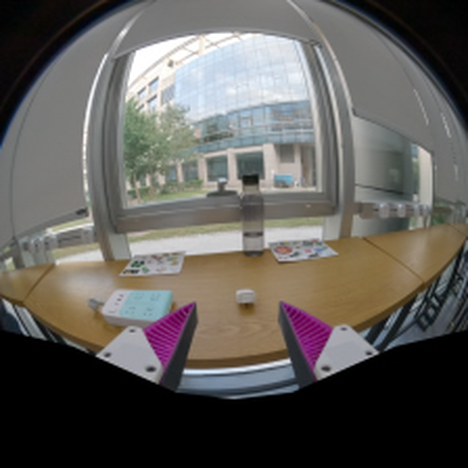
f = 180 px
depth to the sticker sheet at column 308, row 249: 576 mm.
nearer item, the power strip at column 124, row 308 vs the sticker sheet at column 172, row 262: The power strip.
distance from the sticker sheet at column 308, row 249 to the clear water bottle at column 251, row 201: 251 mm.
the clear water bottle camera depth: 519 mm.
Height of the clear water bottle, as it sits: 234 mm.
